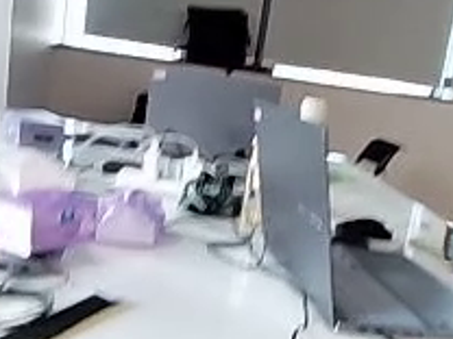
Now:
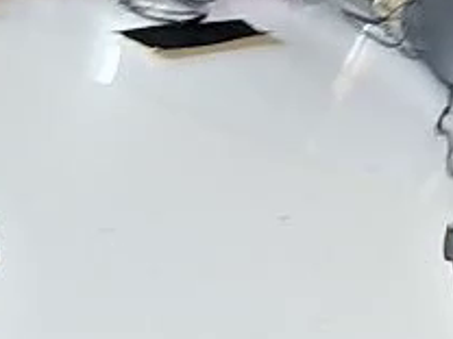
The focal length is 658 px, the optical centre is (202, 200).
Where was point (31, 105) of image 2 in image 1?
out of view
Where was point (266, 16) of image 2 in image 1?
[124, 277]
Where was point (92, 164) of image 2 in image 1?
out of view
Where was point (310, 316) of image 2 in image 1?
out of view
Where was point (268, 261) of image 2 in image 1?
out of view
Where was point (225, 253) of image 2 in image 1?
out of view
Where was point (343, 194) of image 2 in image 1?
out of view
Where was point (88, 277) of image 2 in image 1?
out of view
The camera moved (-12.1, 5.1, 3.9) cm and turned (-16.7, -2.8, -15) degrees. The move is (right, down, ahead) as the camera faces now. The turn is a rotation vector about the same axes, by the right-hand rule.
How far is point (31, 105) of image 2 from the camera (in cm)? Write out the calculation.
In image 1: out of view, so can't triangulate
Estimated depth ≈ 38.1 cm
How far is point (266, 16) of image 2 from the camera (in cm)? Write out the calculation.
In image 1: (124, 277)
Lens distortion: small
Without the rotation = (124, 277) rotated by (16.7, 2.8, 15) degrees = (163, 67)
Shift in x = 163 − 266 = -103 px
Pixels from centre = 163 − 202 = -39 px
Depth = (focal length × move right − pixels from centre × move ahead) ÷ shift = (658 × (-12.1) − (-39) × 3.9) ÷ (-103) = (-7961.8 − (-152.1)) ÷ (-103) = -7809.7 ÷ (-103) = 75.8 cm
